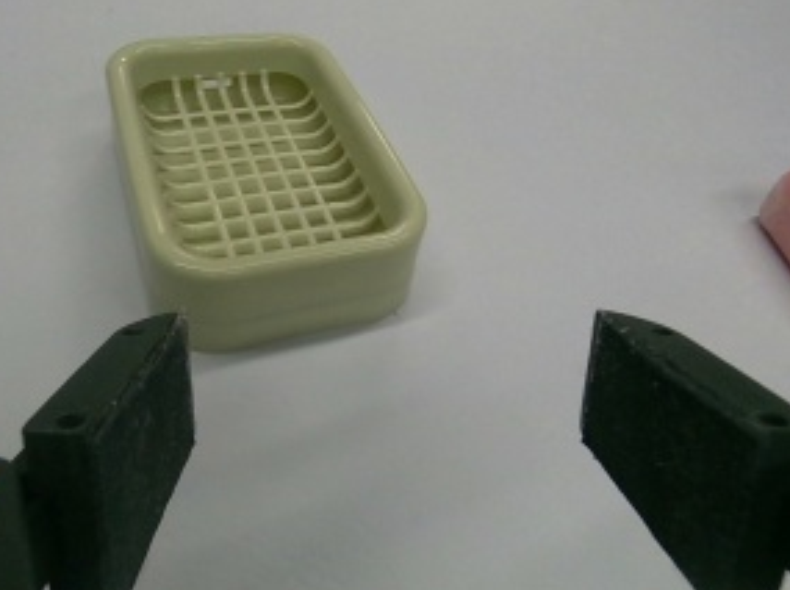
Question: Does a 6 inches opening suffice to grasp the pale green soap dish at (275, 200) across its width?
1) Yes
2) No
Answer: 1

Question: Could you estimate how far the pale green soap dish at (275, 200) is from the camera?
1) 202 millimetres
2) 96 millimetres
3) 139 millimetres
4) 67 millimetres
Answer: 1

